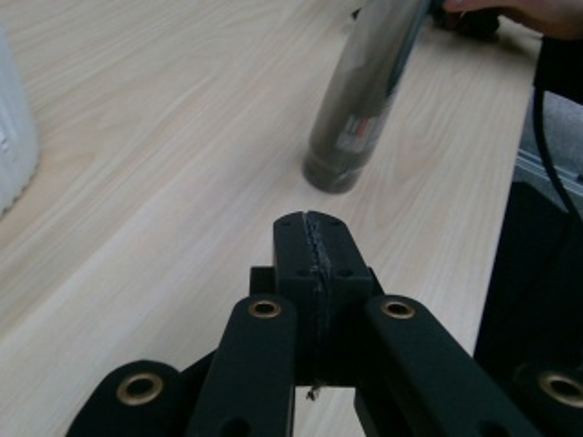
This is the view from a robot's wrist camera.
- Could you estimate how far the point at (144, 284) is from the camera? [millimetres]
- 191 millimetres.
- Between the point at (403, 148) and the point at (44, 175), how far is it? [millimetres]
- 231 millimetres.
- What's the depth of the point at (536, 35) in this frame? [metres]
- 0.432 metres.
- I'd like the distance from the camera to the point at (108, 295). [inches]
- 7.2 inches.
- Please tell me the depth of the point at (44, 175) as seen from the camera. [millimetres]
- 215 millimetres.
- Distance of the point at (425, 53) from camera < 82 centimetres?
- Yes.
